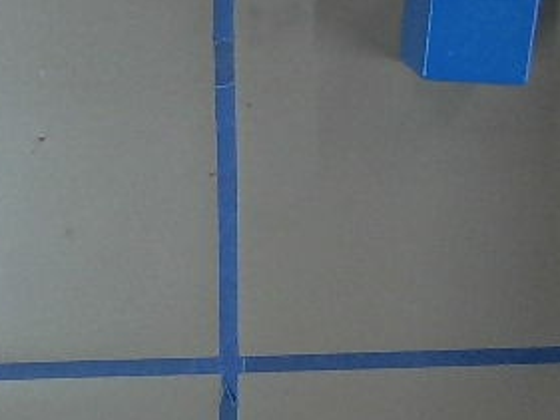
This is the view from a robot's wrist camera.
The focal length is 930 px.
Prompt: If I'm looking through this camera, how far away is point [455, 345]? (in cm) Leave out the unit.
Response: 51.9

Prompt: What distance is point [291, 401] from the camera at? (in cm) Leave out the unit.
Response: 52.2

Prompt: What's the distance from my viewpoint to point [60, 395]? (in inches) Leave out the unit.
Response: 20.1

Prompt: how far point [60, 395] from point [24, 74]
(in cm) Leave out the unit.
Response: 17.8

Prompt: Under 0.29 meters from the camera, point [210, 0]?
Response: no

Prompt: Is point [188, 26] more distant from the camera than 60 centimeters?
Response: no

